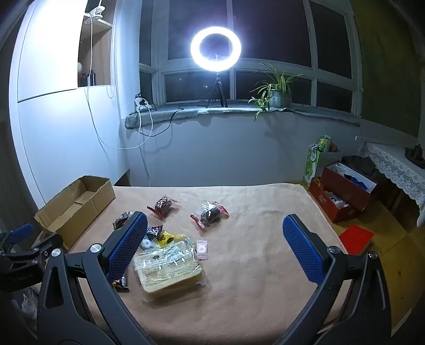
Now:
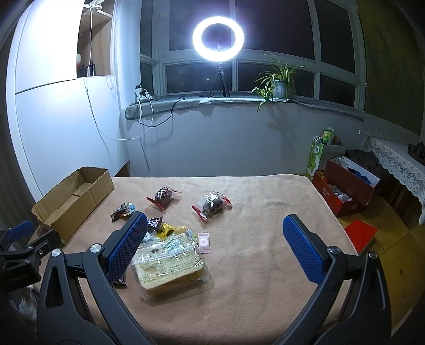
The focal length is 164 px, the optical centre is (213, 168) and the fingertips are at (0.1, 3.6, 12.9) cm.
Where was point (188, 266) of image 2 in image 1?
[187, 271]
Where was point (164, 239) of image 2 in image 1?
[164, 246]
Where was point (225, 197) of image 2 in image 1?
[222, 206]
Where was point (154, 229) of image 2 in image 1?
[154, 237]
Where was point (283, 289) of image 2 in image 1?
[278, 292]
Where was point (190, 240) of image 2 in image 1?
[188, 247]
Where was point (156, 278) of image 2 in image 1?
[157, 282]
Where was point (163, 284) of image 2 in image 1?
[164, 288]
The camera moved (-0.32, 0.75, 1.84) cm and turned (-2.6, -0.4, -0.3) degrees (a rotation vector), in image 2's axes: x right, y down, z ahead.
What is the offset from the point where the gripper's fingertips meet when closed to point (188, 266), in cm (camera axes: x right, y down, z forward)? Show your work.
Match in image 1: (187, 271)
Lens distortion: too large to triangulate
Estimated depth ≈ 20.3 cm
Right of the camera ≈ -3.6 cm
Down from the camera ≈ 14.1 cm
Offset = (right, down, depth) - fingertips = (-3.6, 14.1, 20.3) - (0.1, 3.6, 12.9) = (-3.7, 10.5, 7.4) cm
Is that point where the fingertips would close? no
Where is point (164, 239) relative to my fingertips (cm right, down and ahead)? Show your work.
Match in image 1: (164, 246)
Lens distortion: too large to triangulate
Estimated depth ≈ 24.9 cm
Right of the camera ≈ -8.4 cm
Down from the camera ≈ 12.1 cm
Offset = (right, down, depth) - fingertips = (-8.4, 12.1, 24.9) - (0.1, 3.6, 12.9) = (-8.5, 8.5, 12.0) cm
Is that point where the fingertips would close? no
